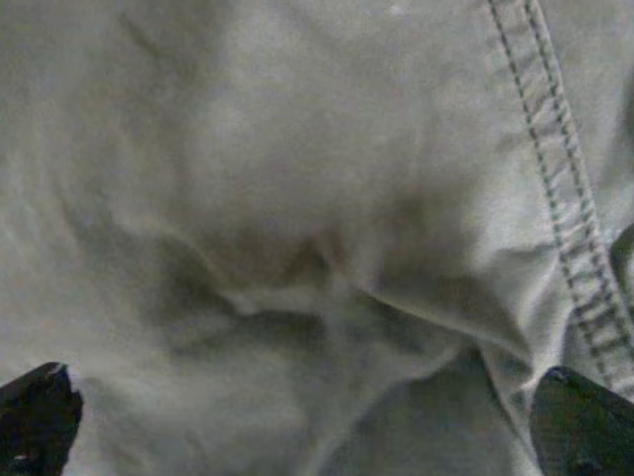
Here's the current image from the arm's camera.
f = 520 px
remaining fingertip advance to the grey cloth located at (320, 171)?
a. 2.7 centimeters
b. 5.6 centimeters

b

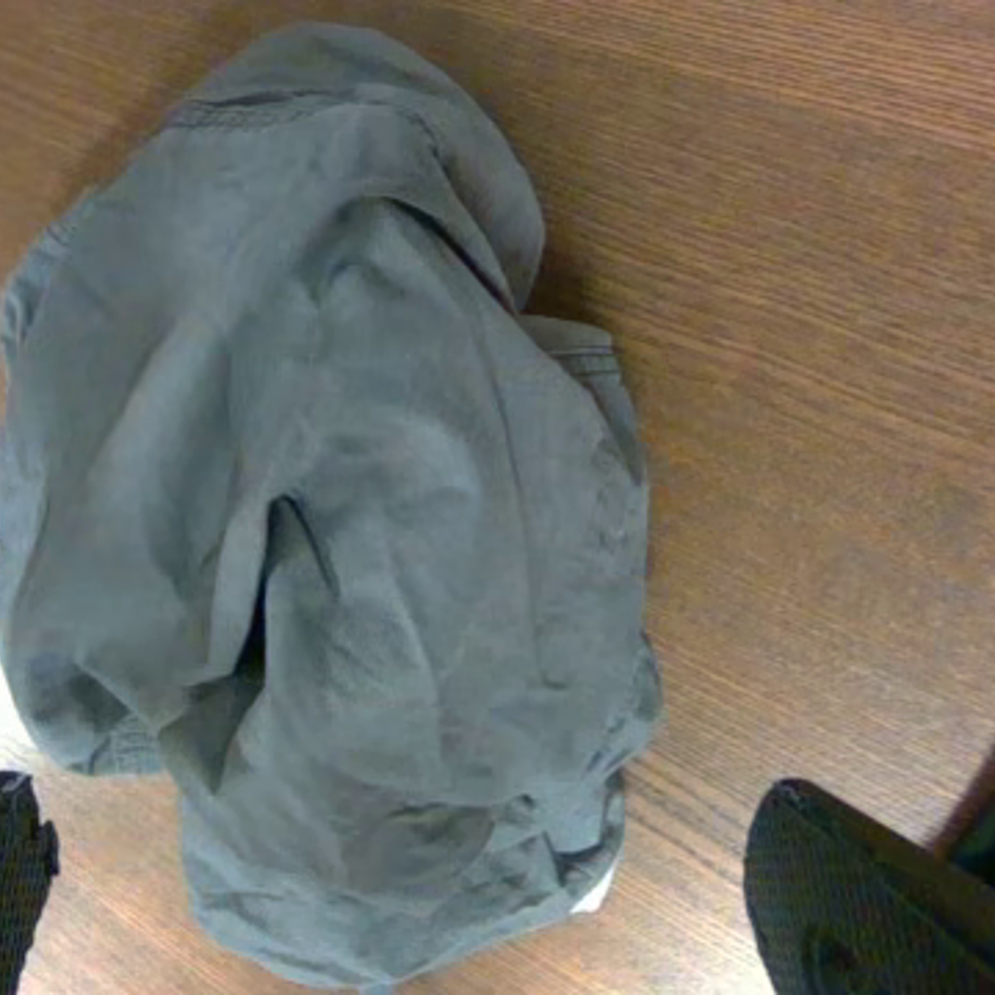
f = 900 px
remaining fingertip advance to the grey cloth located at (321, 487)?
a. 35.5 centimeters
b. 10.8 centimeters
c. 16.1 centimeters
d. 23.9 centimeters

c

